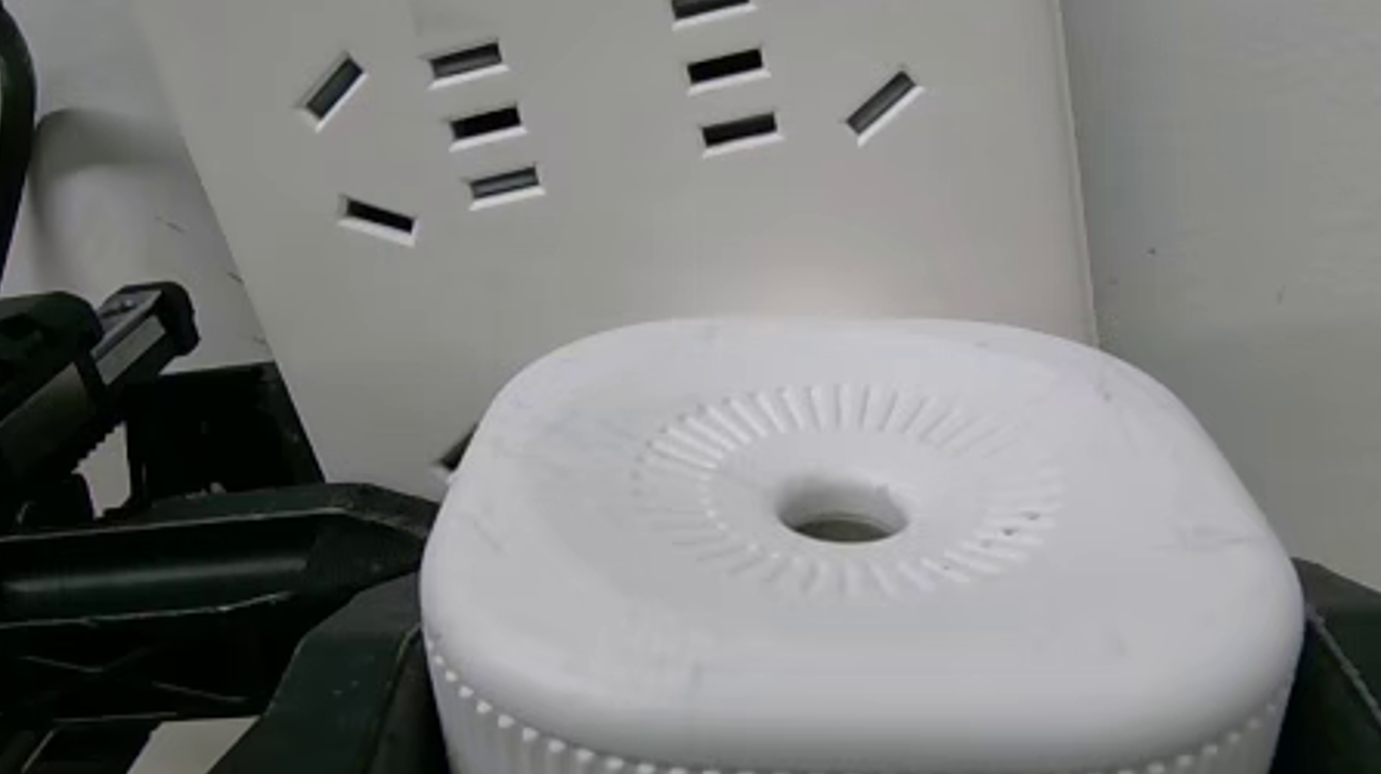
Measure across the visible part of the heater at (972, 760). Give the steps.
Actual span ≈ 4.9 cm
Endpoints: (450, 760), (1271, 760)
Span in pixels = 1271 − 450 = 821 px
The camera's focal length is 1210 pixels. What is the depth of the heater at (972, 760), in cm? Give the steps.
Depth = focal length × actual span / span in pixels = 1210 × 4.9 / 821 = 7.2 cm
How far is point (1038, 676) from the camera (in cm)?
6.6
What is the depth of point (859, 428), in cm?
9.5
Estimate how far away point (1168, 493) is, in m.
0.083
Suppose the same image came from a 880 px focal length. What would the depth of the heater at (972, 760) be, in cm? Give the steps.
Depth = focal length × actual span / span in pixels = 880 × 4.9 / 821 = 5.3 cm
